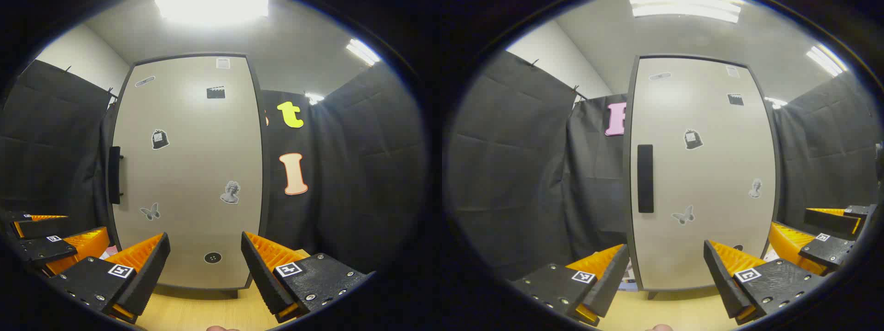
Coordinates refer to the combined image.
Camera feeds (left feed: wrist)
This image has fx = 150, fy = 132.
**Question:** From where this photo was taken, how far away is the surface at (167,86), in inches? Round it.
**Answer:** 13

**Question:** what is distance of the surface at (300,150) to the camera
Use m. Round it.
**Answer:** 0.77

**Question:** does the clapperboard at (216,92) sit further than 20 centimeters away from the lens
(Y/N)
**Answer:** Y

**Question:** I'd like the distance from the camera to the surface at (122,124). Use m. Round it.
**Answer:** 0.31

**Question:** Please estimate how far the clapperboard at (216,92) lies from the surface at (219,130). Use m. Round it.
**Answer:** 0.12

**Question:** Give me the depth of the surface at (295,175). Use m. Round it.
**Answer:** 0.76

